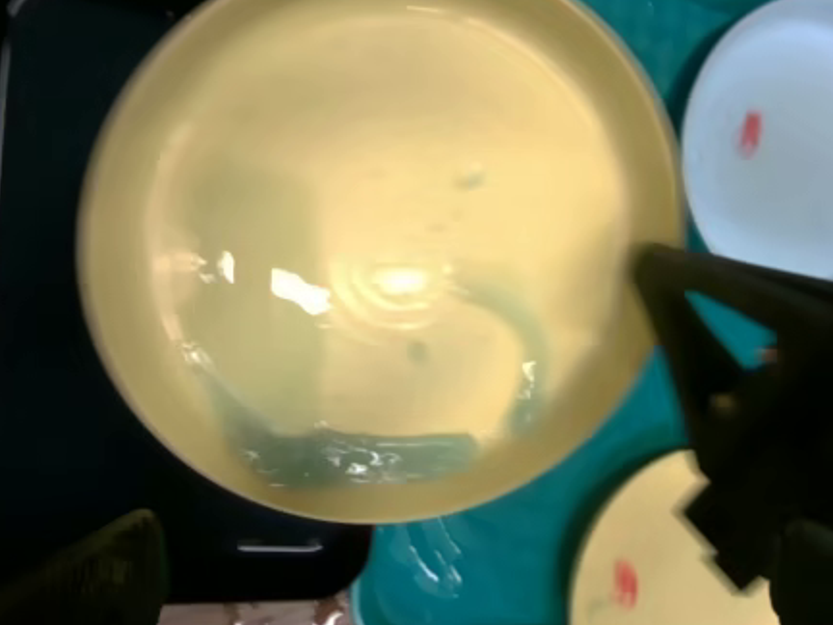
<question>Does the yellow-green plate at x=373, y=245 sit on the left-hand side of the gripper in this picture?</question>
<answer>Yes</answer>
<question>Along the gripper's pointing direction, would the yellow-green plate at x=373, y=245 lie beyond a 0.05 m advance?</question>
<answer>Yes</answer>
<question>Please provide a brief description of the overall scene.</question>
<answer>A large, glossy, pale yellow plate fills much of the view, with a dark gripper part at its right edge. Two further plates are partly visible on the right, one whitish and one pale yellow. A teal surface lies beneath them, and a black object occupies the left side.</answer>
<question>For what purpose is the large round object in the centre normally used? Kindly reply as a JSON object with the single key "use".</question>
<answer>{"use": "serving or holding food"}</answer>
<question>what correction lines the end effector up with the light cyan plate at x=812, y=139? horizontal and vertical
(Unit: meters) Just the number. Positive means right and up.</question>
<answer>(0.219, 0.002)</answer>
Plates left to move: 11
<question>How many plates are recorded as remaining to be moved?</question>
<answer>There are 11 plates remaining to be moved.</answer>
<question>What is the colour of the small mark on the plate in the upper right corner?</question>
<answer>Red</answer>
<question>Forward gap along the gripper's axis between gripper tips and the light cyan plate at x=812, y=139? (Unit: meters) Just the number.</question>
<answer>0.341</answer>
